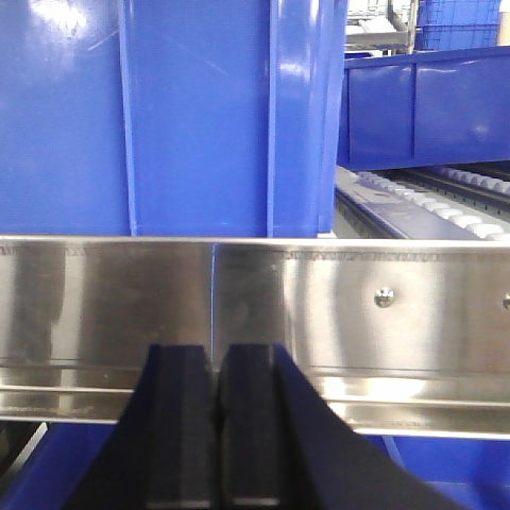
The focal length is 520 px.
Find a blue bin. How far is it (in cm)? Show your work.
Pixel: (465, 105)
Endpoints: (441, 52), (449, 163)
Size in the image = sqrt((449 - 441)^2 + (163 - 52)^2) = 111 px
True size: about 17.1 cm
Distance from the camera = focal length * true size / size in the image = 520 * 17.1 / 111 = 80.1 cm
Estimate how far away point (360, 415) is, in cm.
25.9
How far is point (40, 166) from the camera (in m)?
0.26
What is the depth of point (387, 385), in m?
0.26
